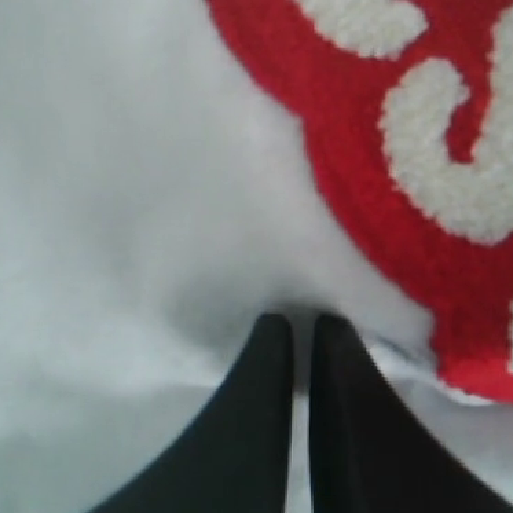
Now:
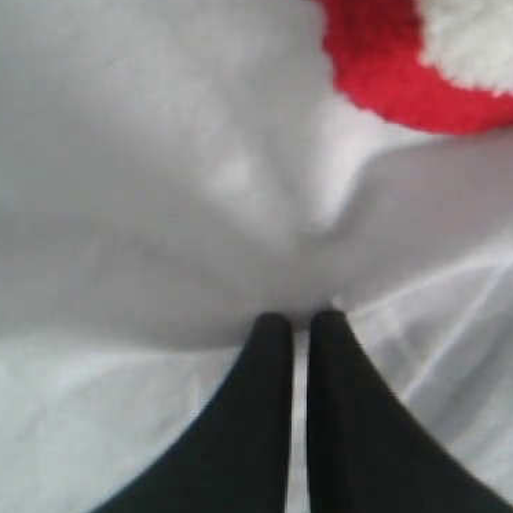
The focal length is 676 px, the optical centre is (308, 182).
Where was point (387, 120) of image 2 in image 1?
[467, 393]
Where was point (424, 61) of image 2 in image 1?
[510, 369]
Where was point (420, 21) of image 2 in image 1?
[511, 344]
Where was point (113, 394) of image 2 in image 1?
out of view
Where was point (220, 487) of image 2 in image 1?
on the gripper
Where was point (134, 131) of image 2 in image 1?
hidden
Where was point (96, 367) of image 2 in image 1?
out of view
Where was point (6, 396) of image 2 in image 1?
out of view
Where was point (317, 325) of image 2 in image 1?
on the gripper
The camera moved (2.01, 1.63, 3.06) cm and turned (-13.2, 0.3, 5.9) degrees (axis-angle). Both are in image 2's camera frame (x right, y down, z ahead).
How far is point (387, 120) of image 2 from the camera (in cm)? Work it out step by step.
In image 1: (467, 393)
Lens distortion: small
Corrected for the turn = (467, 393) rotated by (13.2, -0.3, -5.9) degrees = (469, 215)
Parallax in y = 215 − 120 = 95 px
Pixels from centre = 215 − 182 = 33 px
Depth = (focal length × move down − pixels from centre × move ahead) ÷ parallax = (676 × 1.63 − 33 × 3.06) ÷ 95 = (1101.88 − 100.98) ÷ 95 = 1000.9 ÷ 95 = 10.5 cm
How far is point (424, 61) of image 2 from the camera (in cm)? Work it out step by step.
In image 1: (510, 369)
Lens distortion: small
Corrected for the turn = (510, 369) rotated by (13.2, -0.3, -5.9) degrees = (509, 188)
Parallax in y = 188 − 61 = 127 px
Pixels from centre = 188 − 182 = 6 px
Depth = (focal length × move down − pixels from centre × move ahead) ÷ parallax = (676 × 1.63 − 6 × 3.06) ÷ 127 = (1101.88 − 18.36) ÷ 127 = 1083.52 ÷ 127 = 8.5 cm
